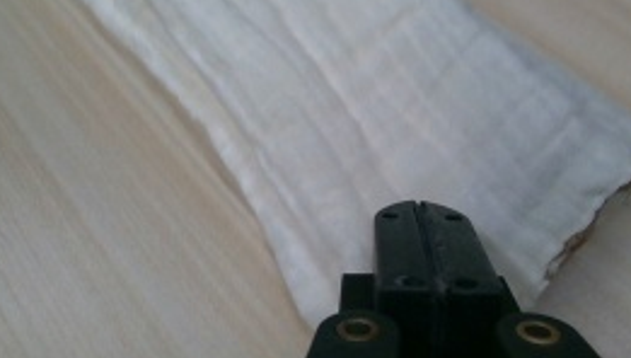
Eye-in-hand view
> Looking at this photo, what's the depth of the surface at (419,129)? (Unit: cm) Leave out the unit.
12.0
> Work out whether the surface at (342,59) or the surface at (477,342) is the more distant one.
surface at (342,59)
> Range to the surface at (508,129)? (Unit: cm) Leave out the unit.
11.1
